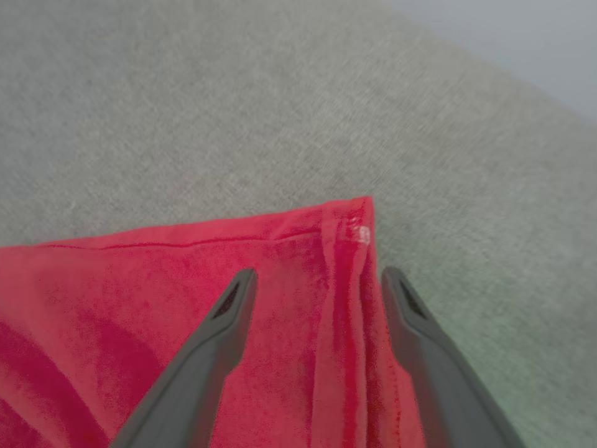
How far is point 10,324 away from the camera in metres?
0.129

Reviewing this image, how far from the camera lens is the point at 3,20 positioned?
213mm

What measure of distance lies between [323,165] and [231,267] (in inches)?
2.61

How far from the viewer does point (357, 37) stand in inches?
7.02

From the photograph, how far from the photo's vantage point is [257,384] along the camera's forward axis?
12.1 cm

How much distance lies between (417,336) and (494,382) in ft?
0.248

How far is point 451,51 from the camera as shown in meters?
0.172

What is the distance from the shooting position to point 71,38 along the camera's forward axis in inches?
7.72

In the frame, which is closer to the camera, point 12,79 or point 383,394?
point 383,394

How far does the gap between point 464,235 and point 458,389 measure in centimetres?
9.2

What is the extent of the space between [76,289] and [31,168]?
8.6 centimetres

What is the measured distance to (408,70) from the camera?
168mm

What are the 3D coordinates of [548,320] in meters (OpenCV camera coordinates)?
(0.107, 0.041, 0.124)

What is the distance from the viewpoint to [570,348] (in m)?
0.120

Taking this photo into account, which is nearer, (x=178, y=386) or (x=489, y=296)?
(x=178, y=386)

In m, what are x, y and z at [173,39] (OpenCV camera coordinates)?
(-0.076, -0.113, 0.187)

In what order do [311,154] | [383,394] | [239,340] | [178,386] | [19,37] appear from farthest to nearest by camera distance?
[19,37] → [311,154] → [383,394] → [239,340] → [178,386]

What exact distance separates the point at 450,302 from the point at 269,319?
3.05 inches

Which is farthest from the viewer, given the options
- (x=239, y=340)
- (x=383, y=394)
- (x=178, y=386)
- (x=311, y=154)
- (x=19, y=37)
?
(x=19, y=37)

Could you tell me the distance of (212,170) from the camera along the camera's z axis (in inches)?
6.15

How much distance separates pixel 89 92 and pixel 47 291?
0.117 metres

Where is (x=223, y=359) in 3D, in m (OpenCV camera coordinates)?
(-0.018, 0.033, 0.075)
